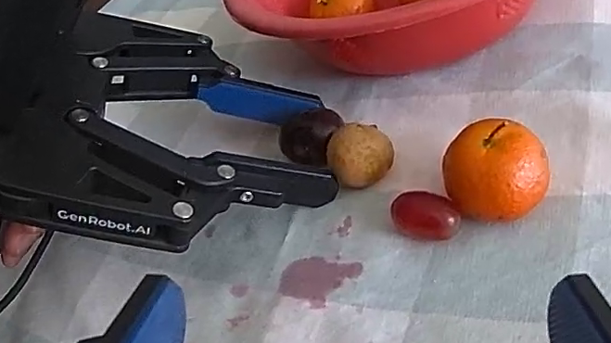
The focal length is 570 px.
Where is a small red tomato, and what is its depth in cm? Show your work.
Location: (419, 214)
Edges: (391, 215), (460, 215)
Size in pixels = 460 - 391 = 69 px
Physical size ≈ 2.6 cm
Depth = focal length * physical size / size in pixels = 570 * 2.6 / 69 = 21.5 cm
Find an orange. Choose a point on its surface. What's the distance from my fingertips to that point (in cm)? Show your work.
Where the fingertips would meet: pixel (367, 288), depth ≈ 12.9 cm
Orange: pixel (497, 172), depth ≈ 19.1 cm
Forward = object depth - fingertip depth = 19.1 - 12.9 = 6.2 cm
Right of the fingertips ≈ 4.5 cm
Down from the fingertips ≈ -2.3 cm
Straight-line distance = sqrt(forward^2 + right^2 + down^2) = sqrt(6.2^2 + 4.5^2 + (-2.3)^2) = 8.0 cm
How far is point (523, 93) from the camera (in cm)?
24.5
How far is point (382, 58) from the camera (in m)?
0.258
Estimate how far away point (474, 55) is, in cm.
27.6
